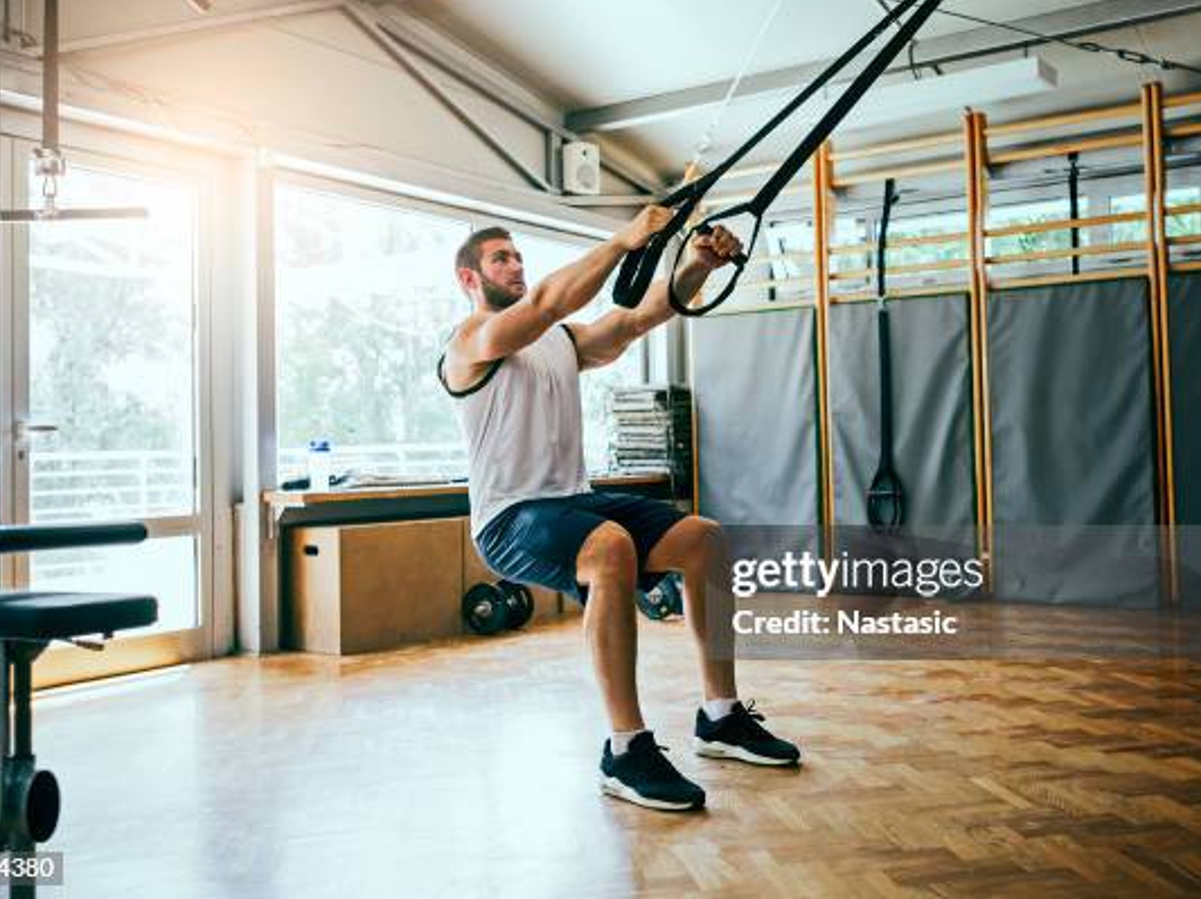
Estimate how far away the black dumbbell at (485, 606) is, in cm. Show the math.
Edge pixels: (484, 582), (484, 636)
Actual size ~ 25.7 cm
Size in pixels = 636 - 582 = 54 px
Focal length ~ 1060 px
Depth = focal length * actual size / size in pixels = 1060 * 25.7 / 54 = 504.5 cm
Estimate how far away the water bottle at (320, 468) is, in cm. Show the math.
Edge pixels: (318, 439), (319, 491)
Actual size ~ 23.5 cm
Size in pixels = sqrt((319 - 318)**2 + (491 - 439)**2) = 52 px
Depth = focal length * actual size / size in pixels = 1060 * 23.5 / 52 = 479.0 cm
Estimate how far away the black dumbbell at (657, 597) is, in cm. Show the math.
Edge pixels: (660, 574), (660, 621)
Actual size ~ 23.9 cm
Size in pixels = 621 - 574 = 47 px
Depth = focal length * actual size / size in pixels = 1060 * 23.9 / 47 = 539.0 cm
